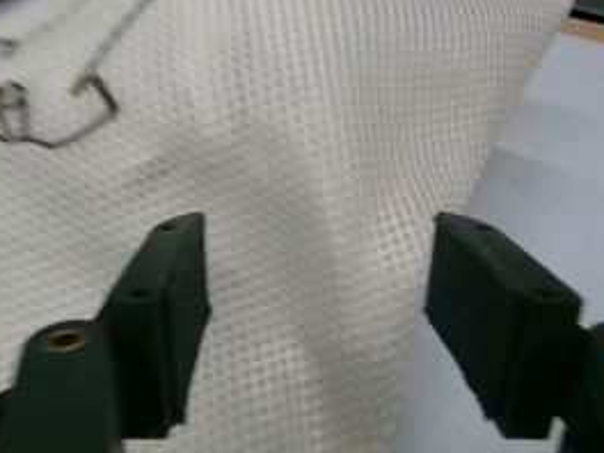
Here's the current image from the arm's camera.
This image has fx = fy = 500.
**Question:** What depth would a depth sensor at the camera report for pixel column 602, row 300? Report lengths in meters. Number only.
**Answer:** 0.197

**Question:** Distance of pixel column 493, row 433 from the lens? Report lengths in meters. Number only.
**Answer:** 0.160

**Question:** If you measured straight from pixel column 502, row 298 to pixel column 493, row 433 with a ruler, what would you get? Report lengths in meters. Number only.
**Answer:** 0.104

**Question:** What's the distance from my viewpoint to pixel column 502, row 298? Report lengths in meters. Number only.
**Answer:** 0.076

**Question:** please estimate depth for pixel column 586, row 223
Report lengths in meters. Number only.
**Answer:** 0.227

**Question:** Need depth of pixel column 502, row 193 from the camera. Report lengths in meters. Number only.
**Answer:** 0.239

